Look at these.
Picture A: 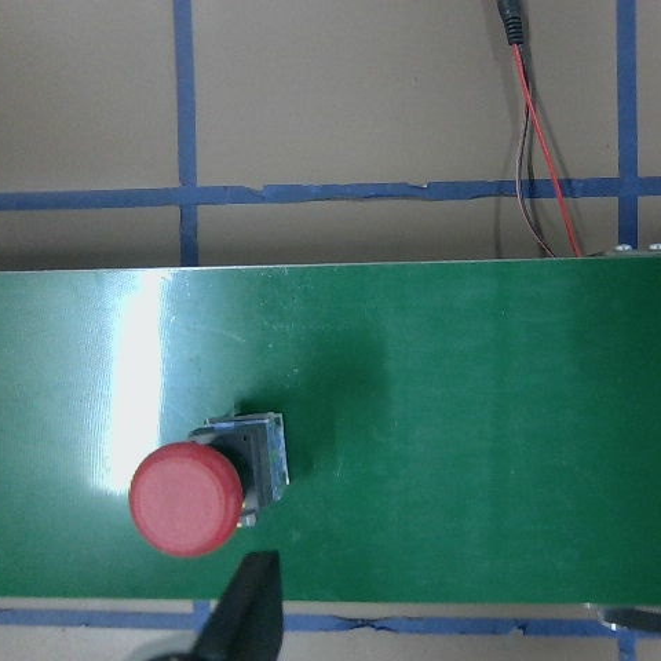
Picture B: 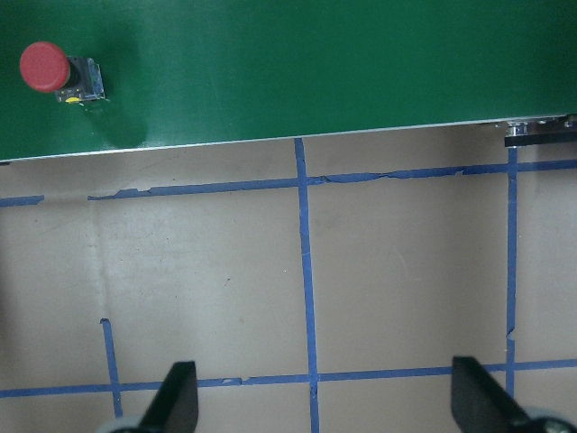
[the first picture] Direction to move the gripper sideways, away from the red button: right.
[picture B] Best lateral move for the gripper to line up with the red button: left.
